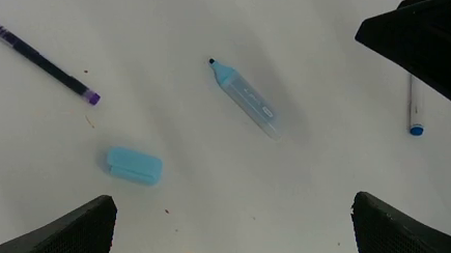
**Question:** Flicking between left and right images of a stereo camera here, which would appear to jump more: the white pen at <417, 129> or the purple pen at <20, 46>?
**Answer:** The purple pen.

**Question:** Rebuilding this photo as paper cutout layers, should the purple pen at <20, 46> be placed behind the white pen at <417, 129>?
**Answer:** No.

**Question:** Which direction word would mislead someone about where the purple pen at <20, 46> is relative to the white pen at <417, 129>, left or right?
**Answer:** Right.

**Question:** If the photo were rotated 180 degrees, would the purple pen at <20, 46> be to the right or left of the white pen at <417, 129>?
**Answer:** Right.

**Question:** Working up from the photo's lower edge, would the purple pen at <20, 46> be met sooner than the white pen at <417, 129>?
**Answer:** No.

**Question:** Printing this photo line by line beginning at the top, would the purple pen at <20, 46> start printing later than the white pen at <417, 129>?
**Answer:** No.

